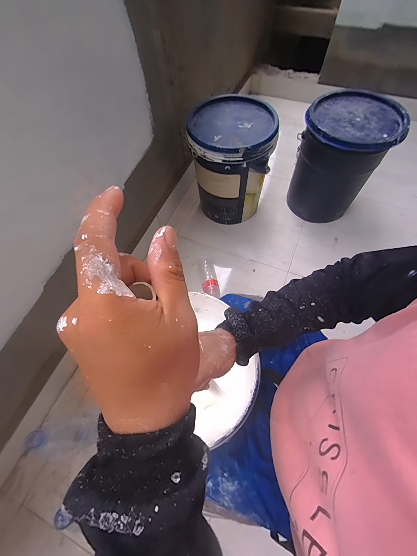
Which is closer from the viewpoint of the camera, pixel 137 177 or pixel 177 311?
pixel 177 311

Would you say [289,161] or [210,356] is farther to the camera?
[289,161]

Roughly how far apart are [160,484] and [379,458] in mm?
185

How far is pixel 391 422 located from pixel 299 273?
2.616ft

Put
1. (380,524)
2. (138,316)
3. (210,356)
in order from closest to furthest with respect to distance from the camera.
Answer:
(138,316), (380,524), (210,356)

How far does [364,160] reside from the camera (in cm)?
73.2

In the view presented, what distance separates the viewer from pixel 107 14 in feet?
1.776

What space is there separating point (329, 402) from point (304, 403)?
2.40 inches

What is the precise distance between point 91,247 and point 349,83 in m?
1.580

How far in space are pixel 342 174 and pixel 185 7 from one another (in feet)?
2.364

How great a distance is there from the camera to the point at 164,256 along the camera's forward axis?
0.145 metres

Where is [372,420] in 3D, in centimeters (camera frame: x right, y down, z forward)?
(14.5, 12.6, 21.2)

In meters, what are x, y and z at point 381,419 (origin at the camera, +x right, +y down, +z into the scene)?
(0.145, 0.118, 0.201)

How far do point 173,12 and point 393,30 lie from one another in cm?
99.9

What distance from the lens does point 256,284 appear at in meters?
0.935

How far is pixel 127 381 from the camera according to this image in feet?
0.388

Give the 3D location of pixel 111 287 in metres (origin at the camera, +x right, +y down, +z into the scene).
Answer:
(-0.047, 0.005, 0.116)

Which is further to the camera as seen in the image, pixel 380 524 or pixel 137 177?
pixel 137 177

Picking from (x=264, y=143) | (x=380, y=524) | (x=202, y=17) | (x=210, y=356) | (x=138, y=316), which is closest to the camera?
(x=138, y=316)

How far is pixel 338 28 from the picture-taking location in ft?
3.985

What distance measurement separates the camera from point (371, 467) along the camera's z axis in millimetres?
202

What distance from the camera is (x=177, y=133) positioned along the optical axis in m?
0.946

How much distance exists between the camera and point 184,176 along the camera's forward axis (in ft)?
3.531
